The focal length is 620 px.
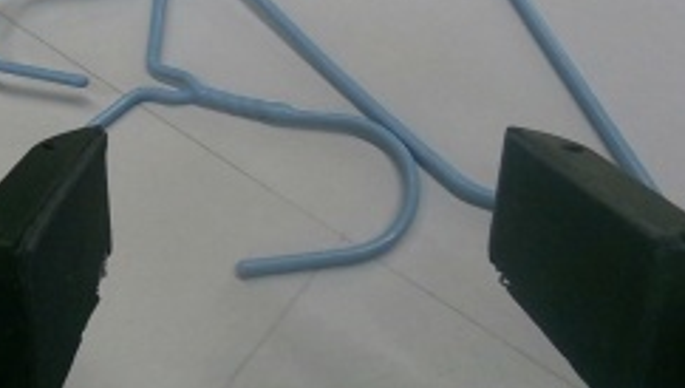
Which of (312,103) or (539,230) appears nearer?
(539,230)

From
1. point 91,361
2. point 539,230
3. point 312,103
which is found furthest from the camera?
point 312,103

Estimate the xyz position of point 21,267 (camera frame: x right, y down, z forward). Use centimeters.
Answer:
(-3.4, 0.8, 6.2)

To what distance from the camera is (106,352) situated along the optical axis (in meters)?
0.163

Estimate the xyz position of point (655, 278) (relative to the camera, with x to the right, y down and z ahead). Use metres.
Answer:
(0.034, 0.009, 0.074)

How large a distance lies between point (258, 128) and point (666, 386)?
14.1 centimetres

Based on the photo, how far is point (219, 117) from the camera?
0.199 metres

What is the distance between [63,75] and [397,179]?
0.390 feet

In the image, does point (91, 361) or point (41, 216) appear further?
point (91, 361)

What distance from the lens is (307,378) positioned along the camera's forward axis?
0.162 metres

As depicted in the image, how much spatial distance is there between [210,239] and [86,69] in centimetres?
8.4

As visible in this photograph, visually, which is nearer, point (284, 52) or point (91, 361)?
point (91, 361)

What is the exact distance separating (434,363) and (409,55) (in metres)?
0.102

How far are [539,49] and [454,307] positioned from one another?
9.6 cm

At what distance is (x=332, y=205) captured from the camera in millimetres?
185

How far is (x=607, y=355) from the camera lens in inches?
3.21

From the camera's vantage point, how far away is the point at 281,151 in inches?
7.63

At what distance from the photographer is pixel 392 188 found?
18.9 centimetres

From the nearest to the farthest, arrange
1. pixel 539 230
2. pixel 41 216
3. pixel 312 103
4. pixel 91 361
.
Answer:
pixel 41 216 < pixel 539 230 < pixel 91 361 < pixel 312 103

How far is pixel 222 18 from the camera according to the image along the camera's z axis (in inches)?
8.66

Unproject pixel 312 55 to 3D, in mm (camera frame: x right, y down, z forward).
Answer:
(-11, -48, 210)

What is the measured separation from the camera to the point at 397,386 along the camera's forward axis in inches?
6.37

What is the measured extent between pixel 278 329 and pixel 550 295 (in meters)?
0.092
